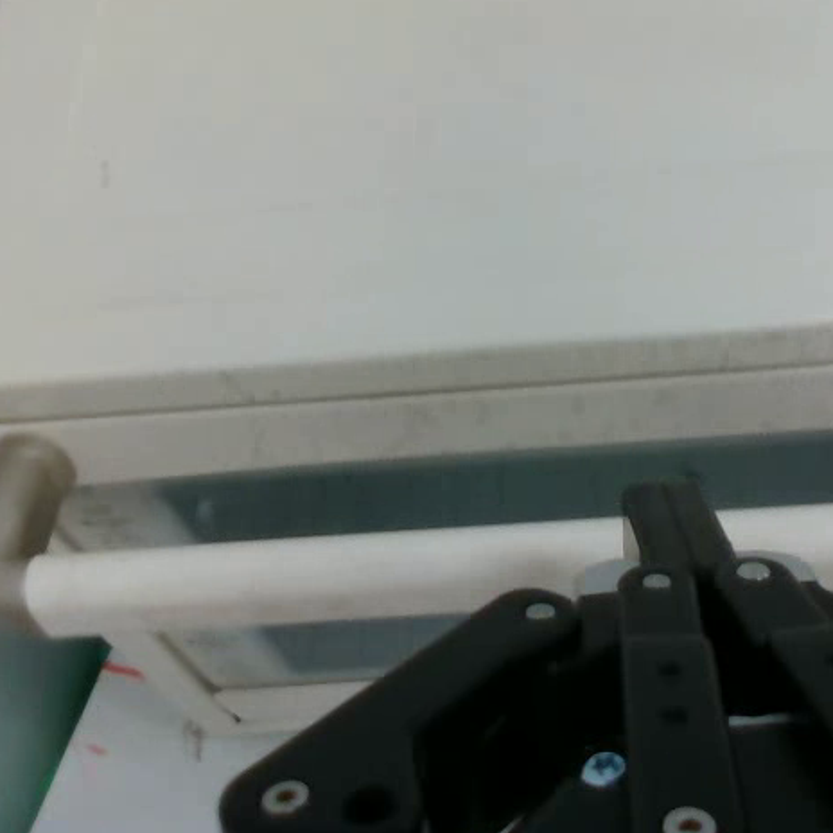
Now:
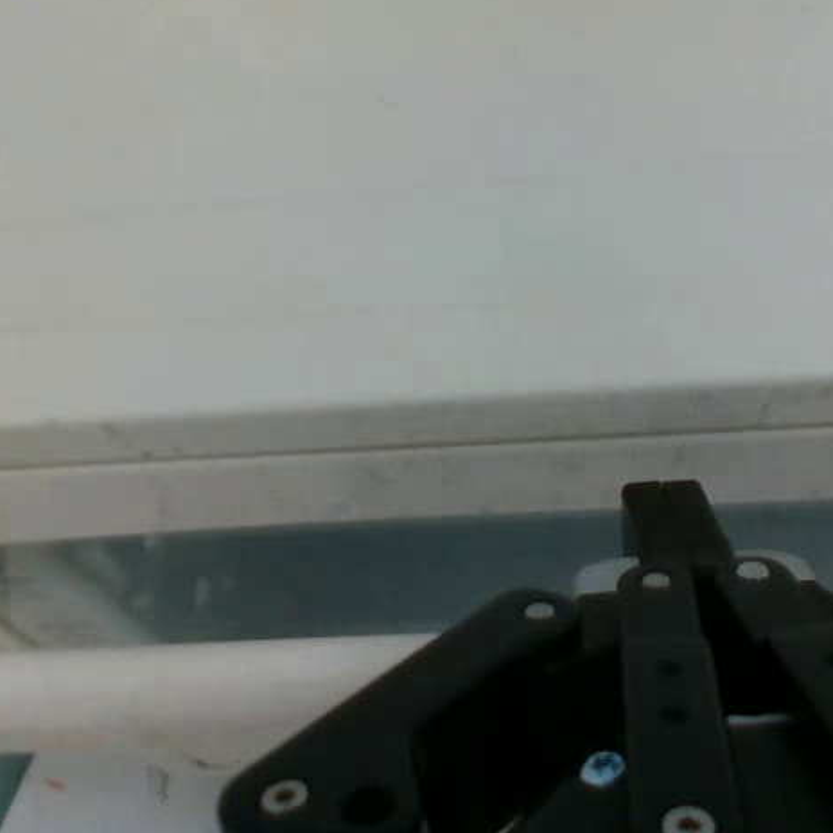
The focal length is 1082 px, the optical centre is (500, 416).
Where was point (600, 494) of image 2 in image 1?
[600, 432]
